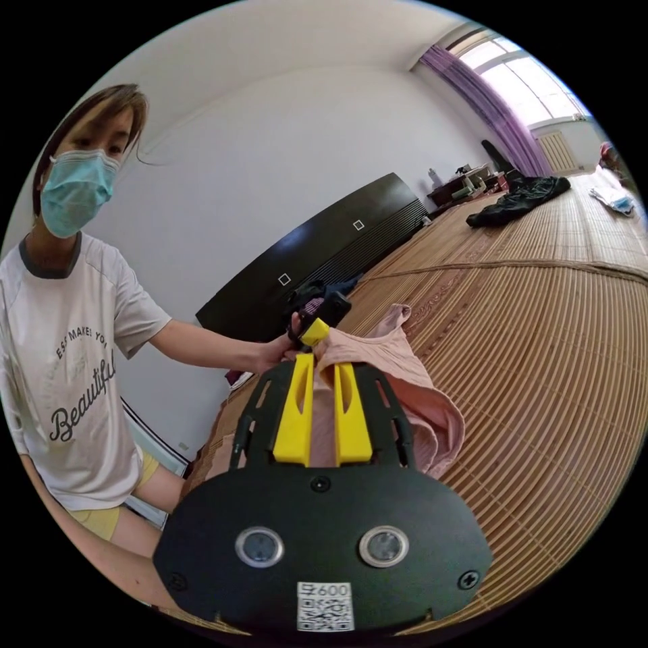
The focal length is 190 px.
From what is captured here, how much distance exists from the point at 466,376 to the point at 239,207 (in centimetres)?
139.1

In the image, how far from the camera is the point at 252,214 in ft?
3.431

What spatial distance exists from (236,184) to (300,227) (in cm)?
55.8

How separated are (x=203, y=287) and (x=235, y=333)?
0.378 m

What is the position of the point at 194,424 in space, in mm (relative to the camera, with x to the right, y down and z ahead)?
(-1067, 781, 1287)

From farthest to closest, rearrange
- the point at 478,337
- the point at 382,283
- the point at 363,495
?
the point at 382,283
the point at 478,337
the point at 363,495

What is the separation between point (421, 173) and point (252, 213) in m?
1.468

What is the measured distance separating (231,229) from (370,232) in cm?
90.9

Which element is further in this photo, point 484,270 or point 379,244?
point 379,244

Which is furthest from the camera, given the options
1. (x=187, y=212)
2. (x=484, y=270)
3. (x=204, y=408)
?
(x=204, y=408)

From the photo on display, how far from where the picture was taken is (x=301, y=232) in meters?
1.100

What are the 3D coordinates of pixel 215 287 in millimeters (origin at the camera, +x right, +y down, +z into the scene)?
(-672, -289, 1096)

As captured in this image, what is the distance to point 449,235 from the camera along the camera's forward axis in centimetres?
54.1

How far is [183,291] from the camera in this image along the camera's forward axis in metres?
1.064

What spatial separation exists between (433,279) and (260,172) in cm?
131.5

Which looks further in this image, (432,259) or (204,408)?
(204,408)

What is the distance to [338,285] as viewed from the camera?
1.063 meters

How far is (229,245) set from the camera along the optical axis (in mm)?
1061

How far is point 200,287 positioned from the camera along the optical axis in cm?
108.0

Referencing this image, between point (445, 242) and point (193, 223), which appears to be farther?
point (193, 223)

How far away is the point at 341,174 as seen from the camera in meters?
1.075

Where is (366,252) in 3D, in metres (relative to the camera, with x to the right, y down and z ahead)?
(0.298, -0.514, 1.151)

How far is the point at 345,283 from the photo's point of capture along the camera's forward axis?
1.084 metres
